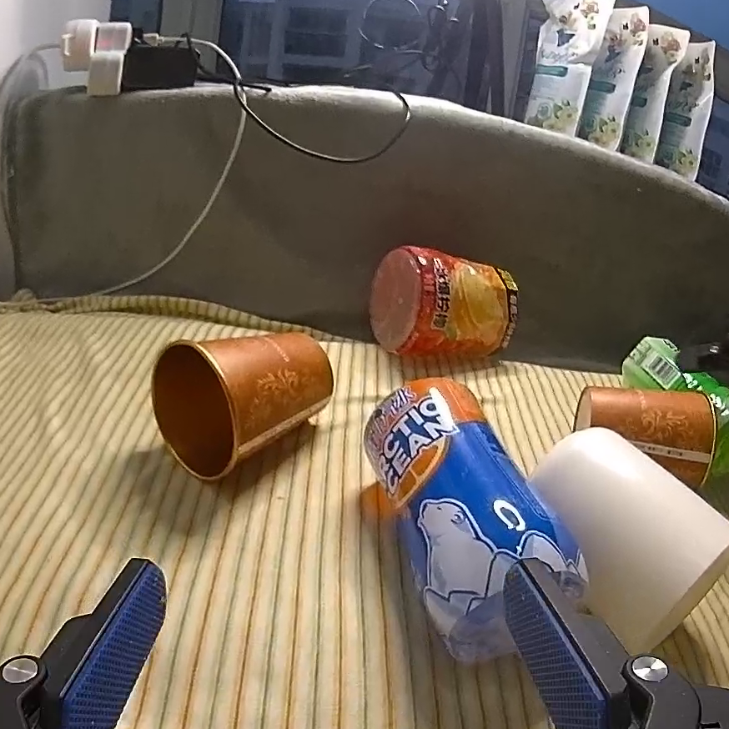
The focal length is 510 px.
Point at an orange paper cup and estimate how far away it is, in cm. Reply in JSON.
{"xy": [238, 404], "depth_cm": 23.1}
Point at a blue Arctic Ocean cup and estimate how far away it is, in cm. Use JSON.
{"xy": [470, 515], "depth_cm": 18.0}
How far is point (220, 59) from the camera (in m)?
0.34
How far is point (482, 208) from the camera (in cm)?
39.5
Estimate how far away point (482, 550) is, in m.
0.17
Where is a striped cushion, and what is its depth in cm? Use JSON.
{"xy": [10, 540], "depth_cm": 20.8}
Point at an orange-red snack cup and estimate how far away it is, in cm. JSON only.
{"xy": [441, 302], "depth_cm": 34.9}
